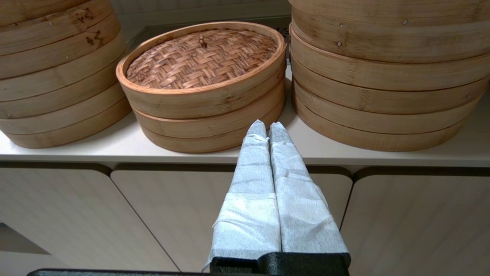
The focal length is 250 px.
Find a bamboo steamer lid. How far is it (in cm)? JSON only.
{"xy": [203, 69], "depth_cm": 35.9}
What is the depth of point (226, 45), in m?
0.403
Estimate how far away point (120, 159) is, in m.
0.422
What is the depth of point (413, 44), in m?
0.247
